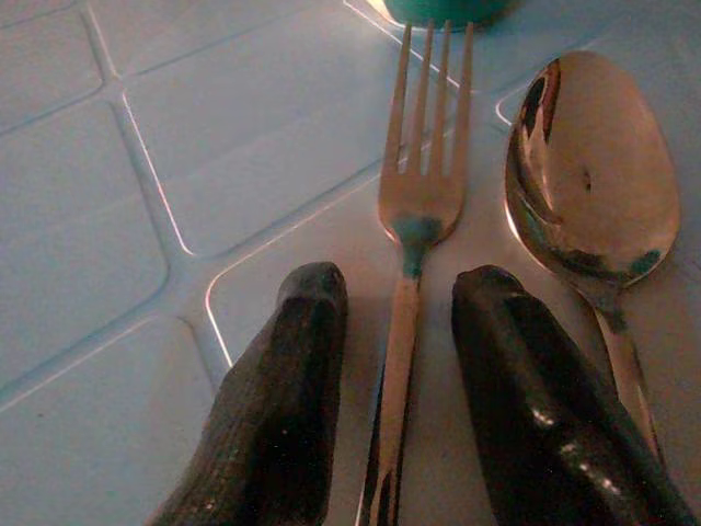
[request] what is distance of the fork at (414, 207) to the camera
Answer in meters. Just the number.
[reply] 0.119
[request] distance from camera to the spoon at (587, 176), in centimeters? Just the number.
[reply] 11.4
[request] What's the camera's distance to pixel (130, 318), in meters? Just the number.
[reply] 0.109
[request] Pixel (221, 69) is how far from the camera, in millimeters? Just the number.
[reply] 160
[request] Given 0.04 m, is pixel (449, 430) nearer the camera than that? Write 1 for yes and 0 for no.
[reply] 0
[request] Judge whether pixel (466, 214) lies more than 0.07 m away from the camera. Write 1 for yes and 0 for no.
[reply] 1
